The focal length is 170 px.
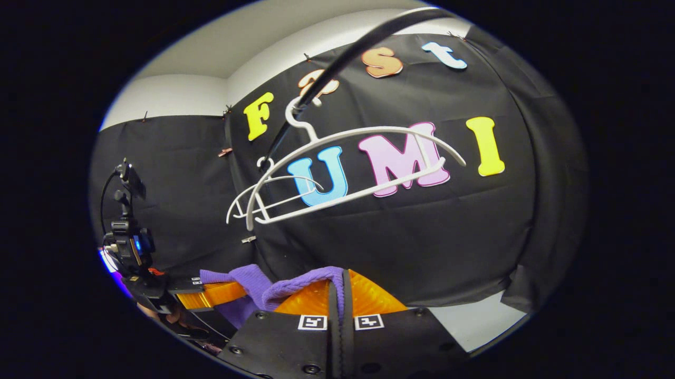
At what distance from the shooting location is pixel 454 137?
54.8cm

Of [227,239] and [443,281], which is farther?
[227,239]

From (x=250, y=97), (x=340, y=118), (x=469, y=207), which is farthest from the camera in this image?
(x=250, y=97)

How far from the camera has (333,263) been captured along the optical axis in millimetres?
864

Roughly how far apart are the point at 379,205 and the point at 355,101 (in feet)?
1.812

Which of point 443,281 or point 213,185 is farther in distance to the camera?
point 213,185

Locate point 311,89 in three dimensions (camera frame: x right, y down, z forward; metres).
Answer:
(-0.035, -0.151, 0.175)

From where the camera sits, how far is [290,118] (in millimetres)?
233

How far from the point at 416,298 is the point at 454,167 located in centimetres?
84.6

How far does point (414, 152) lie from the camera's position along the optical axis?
62.4cm

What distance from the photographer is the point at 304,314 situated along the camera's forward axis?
0.071m

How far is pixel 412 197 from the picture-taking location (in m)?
0.657

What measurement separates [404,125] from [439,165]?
1.725ft

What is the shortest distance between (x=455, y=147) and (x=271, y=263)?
4.218 feet

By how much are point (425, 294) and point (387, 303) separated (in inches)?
38.36

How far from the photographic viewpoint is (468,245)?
1.911 ft

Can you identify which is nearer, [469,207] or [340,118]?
[469,207]

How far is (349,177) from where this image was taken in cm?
74.8

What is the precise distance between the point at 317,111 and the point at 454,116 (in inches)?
25.73

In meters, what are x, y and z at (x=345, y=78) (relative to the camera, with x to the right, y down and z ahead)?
(0.034, -0.662, 0.663)

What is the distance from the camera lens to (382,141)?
0.666 meters

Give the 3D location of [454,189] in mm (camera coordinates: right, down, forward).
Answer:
(481, -20, 581)

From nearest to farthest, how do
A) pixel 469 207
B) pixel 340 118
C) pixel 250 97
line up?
pixel 469 207, pixel 340 118, pixel 250 97
